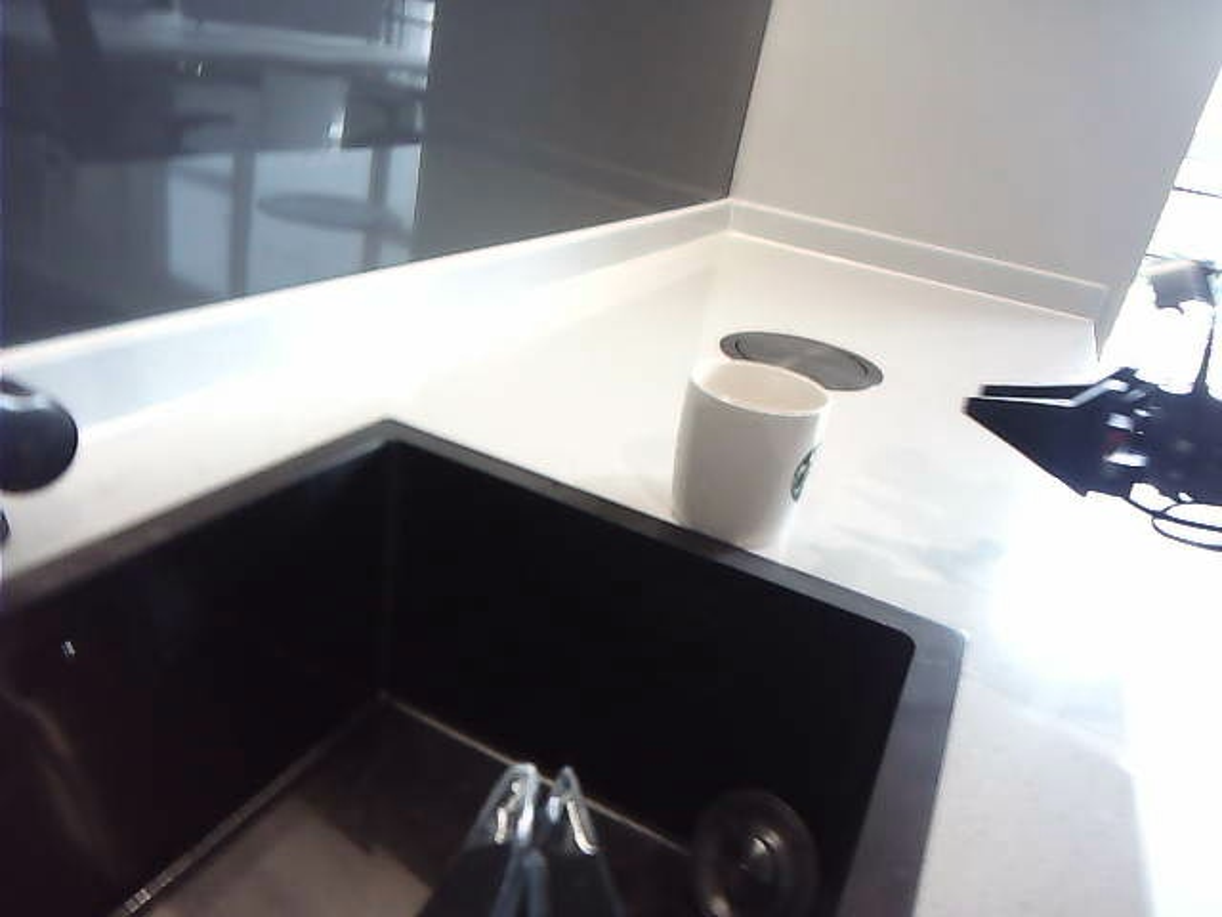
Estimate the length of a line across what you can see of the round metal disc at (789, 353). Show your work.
Physical size: about 15.9 cm
Edge pixels: (731, 334), (876, 382)
Apparent size = sqrt((876 - 731)^2 + (382 - 334)^2) = 153 px
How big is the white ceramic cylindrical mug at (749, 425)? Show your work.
Physical size: about 11.5 cm
Edge pixels: (714, 534), (770, 365)
Apparent size = sqrt((770 - 714)^2 + (534 - 365)^2) = 178 px
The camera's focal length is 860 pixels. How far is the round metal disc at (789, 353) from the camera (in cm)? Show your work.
Depth = focal length * physical size / apparent size = 860 * 15.9 / 153 = 89.4 cm
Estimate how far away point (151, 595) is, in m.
0.432
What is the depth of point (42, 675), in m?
0.387
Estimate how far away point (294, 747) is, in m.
0.563
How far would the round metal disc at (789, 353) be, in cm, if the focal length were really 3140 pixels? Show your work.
Depth = focal length * physical size / apparent size = 3140 * 15.9 / 153 = 326.3 cm
